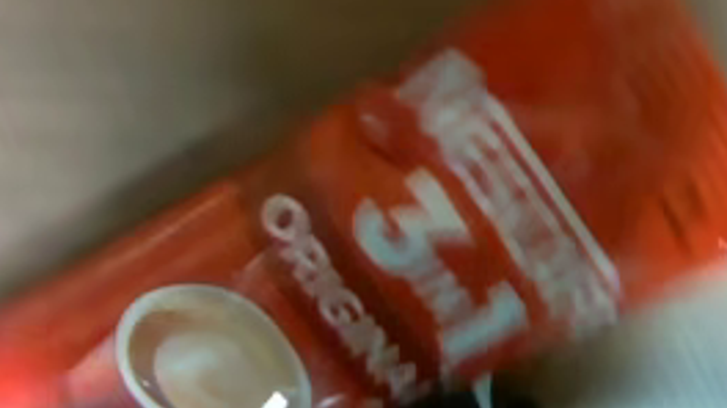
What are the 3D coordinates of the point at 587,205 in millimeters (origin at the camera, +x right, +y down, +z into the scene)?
(20, 0, 76)

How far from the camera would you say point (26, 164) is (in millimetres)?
93

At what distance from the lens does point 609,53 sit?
7.3 centimetres

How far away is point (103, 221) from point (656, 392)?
0.194 feet

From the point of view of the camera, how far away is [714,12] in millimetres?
74

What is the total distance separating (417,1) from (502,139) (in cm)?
1.5

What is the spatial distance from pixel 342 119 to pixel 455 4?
1.4 cm

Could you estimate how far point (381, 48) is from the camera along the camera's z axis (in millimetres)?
81

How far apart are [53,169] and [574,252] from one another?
51mm

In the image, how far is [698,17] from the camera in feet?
0.245

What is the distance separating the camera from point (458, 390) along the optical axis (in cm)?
8.8

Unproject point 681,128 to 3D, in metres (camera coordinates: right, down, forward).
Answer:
(0.028, -0.006, 0.074)

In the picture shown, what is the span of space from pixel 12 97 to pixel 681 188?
63 mm

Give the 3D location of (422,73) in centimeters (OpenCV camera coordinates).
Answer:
(0.5, -1.1, 7.7)

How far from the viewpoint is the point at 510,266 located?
7.9 centimetres

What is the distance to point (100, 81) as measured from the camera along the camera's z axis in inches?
3.44

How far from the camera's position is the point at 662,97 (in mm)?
74
